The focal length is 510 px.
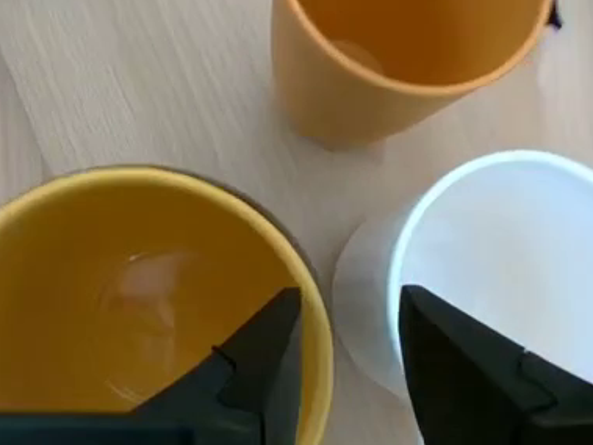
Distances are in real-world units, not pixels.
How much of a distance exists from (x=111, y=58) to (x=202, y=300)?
0.116 m

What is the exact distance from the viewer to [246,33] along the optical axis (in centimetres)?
23.2

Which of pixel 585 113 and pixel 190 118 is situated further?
pixel 585 113

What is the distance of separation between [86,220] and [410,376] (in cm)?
8.8

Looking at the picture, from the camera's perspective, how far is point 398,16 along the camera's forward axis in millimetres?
210

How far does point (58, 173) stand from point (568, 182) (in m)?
0.191

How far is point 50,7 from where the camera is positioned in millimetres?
220

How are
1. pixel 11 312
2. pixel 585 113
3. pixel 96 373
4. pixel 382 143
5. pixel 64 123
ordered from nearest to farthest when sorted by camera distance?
1. pixel 11 312
2. pixel 96 373
3. pixel 64 123
4. pixel 382 143
5. pixel 585 113

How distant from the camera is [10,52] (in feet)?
0.706

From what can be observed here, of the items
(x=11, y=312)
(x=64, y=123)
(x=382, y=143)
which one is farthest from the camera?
(x=382, y=143)

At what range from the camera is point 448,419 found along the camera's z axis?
7.8 centimetres

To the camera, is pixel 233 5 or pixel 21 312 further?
pixel 233 5

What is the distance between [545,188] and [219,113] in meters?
0.138

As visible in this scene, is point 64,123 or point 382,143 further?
point 382,143

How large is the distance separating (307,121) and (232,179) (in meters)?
0.045

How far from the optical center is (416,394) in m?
0.092

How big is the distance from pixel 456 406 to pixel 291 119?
16.4 centimetres

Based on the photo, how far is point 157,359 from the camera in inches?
7.29

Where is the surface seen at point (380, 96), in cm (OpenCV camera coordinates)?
(2.3, -3.4, 13.8)

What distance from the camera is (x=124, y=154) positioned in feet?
0.712

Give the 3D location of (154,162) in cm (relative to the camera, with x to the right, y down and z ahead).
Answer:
(-6.1, -2.6, 21.9)

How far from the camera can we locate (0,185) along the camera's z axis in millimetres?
249

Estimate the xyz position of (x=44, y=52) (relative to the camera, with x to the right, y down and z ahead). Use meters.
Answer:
(-0.108, -0.073, 0.217)
